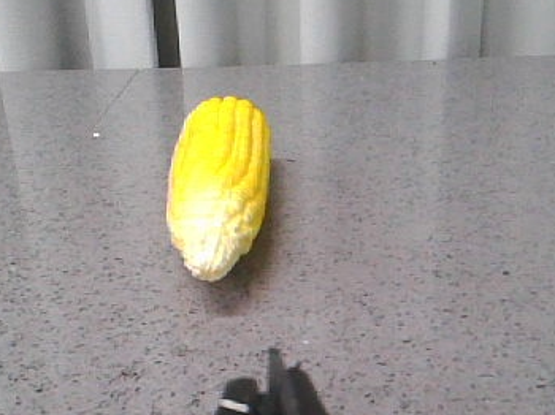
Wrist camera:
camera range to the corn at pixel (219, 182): 339 millimetres
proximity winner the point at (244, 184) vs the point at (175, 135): The point at (244, 184)
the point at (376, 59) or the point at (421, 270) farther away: The point at (376, 59)
